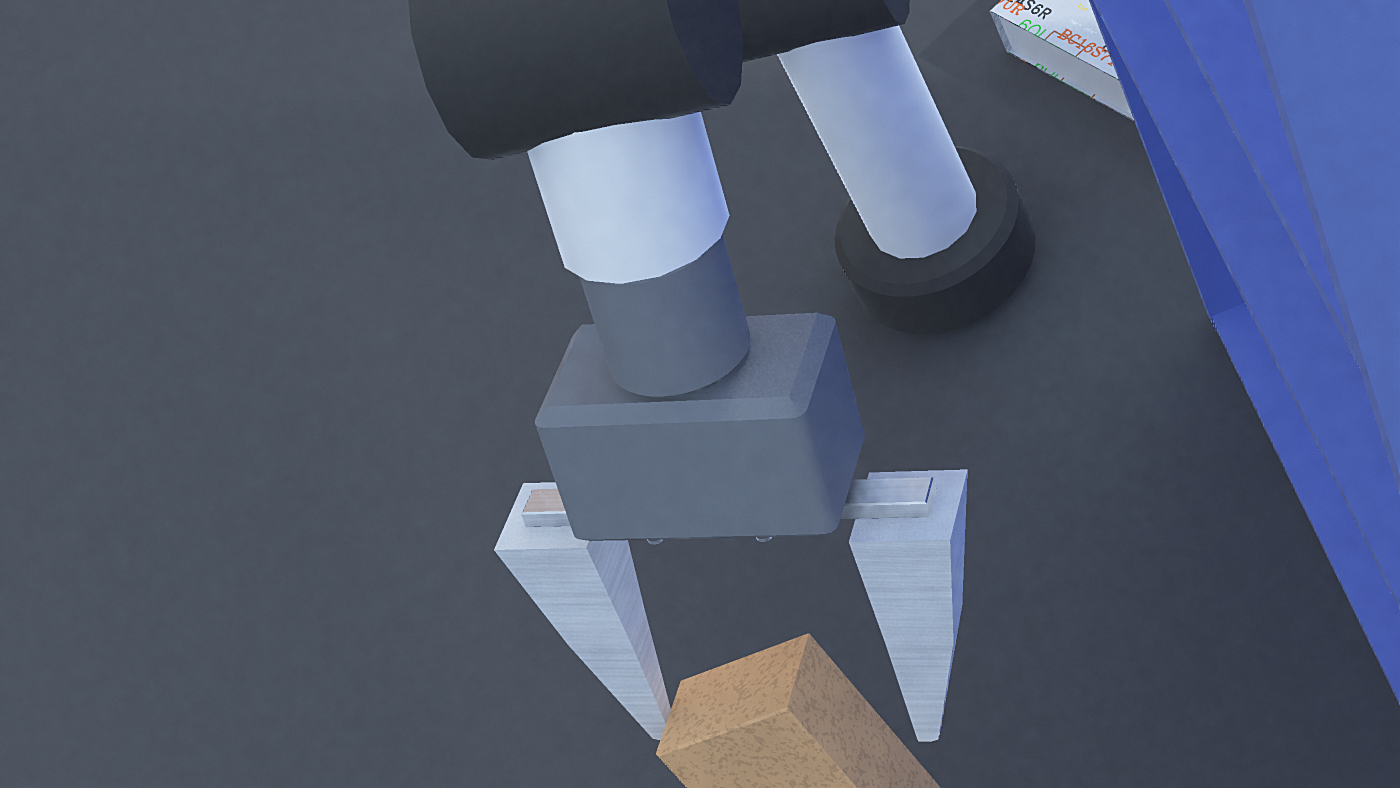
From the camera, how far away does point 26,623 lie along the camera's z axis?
1.273 metres

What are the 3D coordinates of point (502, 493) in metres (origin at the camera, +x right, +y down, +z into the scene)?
(-0.089, 0.045, 1.209)

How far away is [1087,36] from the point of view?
1199 mm

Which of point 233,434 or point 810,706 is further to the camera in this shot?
point 233,434

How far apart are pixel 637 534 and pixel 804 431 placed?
6.9 cm

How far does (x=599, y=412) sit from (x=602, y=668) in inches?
4.76

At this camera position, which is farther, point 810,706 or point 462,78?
point 810,706

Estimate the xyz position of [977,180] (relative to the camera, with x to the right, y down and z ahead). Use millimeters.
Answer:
(121, -93, 1164)

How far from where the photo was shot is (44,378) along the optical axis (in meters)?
1.372

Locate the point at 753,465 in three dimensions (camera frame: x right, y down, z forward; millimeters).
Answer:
(15, 20, 763)

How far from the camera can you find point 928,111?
1104mm

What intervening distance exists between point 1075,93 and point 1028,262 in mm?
103

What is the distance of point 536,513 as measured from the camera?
821mm

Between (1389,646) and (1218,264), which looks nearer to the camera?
(1389,646)

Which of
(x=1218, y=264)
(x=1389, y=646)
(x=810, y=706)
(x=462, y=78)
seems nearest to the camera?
(x=462, y=78)

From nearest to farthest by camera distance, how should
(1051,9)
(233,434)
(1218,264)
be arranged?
(1218,264) → (1051,9) → (233,434)

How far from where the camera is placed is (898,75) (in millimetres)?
1079

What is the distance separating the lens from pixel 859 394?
1.165m

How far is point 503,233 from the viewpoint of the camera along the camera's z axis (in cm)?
130.8

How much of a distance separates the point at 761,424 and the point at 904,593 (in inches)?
3.17

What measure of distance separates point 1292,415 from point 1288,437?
1.1 cm

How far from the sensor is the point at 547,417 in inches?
30.44

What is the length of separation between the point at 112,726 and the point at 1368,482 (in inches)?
25.19
